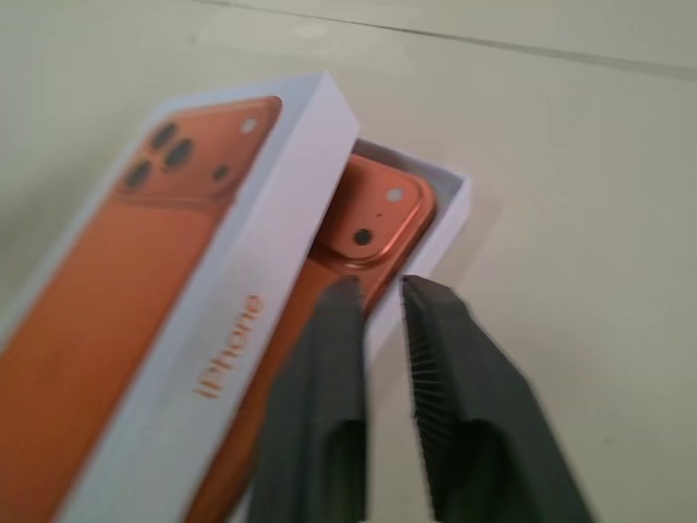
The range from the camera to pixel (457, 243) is 166 millimeters.
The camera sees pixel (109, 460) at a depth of 100 millimeters.
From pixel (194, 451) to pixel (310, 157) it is 90 millimeters.
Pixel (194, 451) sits 108 millimeters from the camera.
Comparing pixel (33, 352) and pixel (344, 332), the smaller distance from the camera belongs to pixel (344, 332).
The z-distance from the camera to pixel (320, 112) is 138 millimeters.
